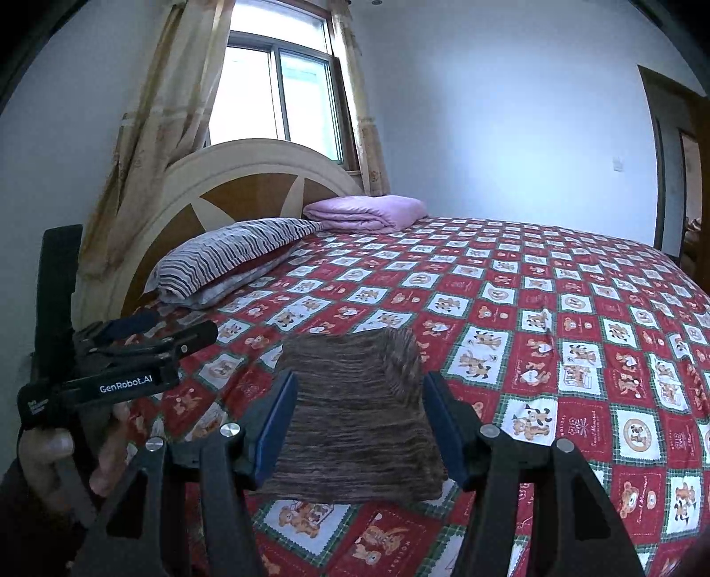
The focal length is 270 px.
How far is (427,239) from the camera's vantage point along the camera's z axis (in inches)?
40.64

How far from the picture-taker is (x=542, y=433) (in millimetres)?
234

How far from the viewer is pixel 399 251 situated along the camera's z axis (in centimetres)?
90.7

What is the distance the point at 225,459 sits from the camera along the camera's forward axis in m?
0.064

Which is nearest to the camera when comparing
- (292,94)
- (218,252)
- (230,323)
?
(230,323)

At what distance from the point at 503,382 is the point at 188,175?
120.1 centimetres

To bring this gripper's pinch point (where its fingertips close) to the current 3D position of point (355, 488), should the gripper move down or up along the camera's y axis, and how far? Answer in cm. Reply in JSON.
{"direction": "down", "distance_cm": 13.9}

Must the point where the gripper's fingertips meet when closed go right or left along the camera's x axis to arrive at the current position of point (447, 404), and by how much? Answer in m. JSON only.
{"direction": "right", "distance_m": 0.032}

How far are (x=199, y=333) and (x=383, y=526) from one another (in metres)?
0.226

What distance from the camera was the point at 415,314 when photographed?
0.530 meters

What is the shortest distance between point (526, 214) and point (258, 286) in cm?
207.8

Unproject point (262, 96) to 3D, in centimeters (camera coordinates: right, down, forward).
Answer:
(-56.3, -123.2, 118.2)

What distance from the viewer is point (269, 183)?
119.9 cm

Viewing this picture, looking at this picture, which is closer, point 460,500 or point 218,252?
point 460,500

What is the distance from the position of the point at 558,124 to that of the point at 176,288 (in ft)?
8.389

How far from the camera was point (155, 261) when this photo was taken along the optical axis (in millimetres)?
825

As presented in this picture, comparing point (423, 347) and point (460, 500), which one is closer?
point (460, 500)

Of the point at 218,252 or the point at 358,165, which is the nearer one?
the point at 218,252

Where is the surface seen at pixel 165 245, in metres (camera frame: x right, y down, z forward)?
(-0.747, -0.233, 0.848)

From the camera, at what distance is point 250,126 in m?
1.190

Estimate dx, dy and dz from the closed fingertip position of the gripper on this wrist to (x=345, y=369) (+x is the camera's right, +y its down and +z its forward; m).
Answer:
(-0.017, 0.047, 0.218)

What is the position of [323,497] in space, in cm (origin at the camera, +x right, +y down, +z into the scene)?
(-3.3, 18.6, 21.4)

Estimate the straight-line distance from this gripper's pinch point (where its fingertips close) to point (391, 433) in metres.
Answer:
0.162

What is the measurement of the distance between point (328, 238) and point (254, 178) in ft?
1.544

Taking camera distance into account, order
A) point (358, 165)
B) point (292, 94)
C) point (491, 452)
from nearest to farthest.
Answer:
point (491, 452), point (292, 94), point (358, 165)

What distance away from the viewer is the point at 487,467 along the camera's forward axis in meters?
0.062

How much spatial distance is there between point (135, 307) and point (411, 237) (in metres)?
1.140
